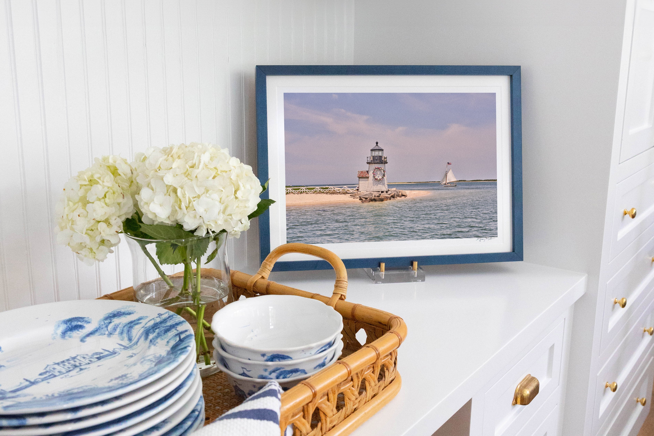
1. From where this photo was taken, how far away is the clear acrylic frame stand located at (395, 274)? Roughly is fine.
The depth is 1.3 meters.
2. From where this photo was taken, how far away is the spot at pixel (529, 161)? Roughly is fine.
The depth is 1.4 meters.
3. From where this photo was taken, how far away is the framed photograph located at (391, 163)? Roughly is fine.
The depth is 1.3 meters.
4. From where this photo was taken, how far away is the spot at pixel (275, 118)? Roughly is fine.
The depth is 1.3 meters.
